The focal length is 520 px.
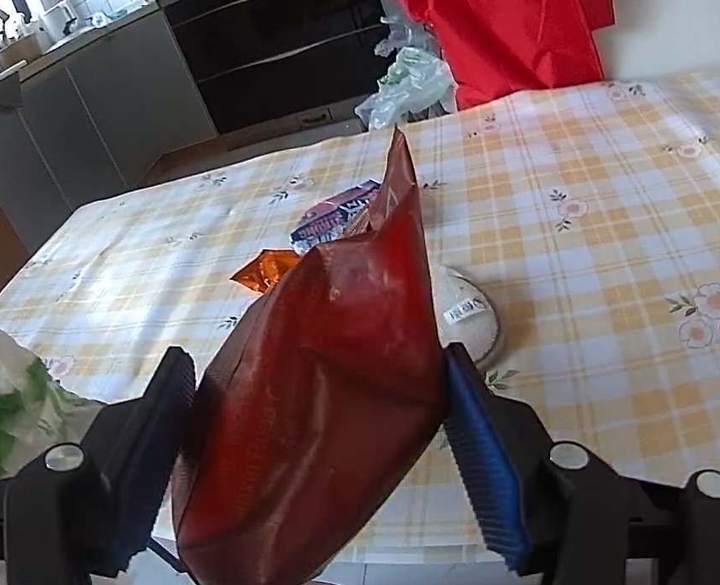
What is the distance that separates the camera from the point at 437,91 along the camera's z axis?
1250 millimetres

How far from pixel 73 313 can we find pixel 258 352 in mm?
587

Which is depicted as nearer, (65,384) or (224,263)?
(65,384)

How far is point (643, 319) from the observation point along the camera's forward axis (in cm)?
34.1

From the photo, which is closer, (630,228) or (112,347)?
(630,228)

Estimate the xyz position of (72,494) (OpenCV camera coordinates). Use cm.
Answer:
(-4.2, 3.2, 6.6)

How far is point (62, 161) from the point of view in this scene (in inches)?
65.21

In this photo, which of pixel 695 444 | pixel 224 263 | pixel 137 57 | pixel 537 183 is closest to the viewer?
pixel 695 444

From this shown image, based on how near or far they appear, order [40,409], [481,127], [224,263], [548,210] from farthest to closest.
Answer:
[481,127]
[224,263]
[548,210]
[40,409]

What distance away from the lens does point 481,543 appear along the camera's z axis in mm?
264

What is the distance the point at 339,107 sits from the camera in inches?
84.04

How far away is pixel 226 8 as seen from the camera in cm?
186.1

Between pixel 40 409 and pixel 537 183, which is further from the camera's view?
pixel 537 183

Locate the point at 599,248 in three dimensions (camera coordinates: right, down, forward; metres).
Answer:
(0.205, -0.032, 0.410)

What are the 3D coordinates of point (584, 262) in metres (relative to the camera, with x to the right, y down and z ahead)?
(0.187, -0.021, 0.406)

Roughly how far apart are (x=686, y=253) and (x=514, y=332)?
0.167 m

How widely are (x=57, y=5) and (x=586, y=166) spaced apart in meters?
2.778

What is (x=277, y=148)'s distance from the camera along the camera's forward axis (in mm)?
2135

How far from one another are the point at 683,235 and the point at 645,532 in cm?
40.2

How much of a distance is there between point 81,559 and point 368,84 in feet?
7.198

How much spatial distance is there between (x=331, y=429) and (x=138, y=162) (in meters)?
2.324

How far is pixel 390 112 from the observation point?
1.279m

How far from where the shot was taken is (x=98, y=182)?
186.1 centimetres
